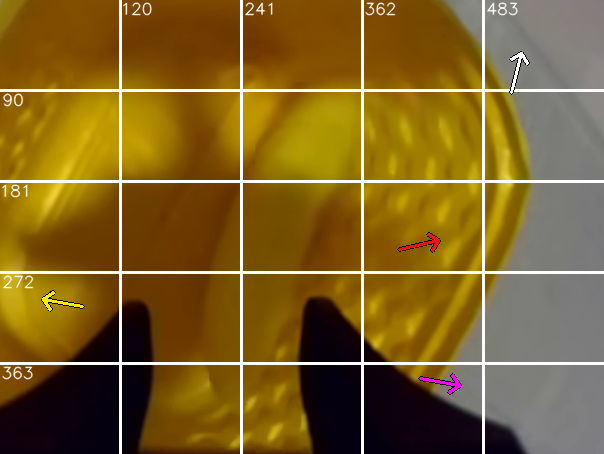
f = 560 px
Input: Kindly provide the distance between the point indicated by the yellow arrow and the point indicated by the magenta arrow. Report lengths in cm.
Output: 23.9 cm.
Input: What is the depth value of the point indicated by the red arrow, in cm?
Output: 21.5 cm.
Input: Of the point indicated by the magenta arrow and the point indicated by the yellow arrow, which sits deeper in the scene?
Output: The point indicated by the magenta arrow.
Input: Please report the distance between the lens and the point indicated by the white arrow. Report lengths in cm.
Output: 30.2 cm.
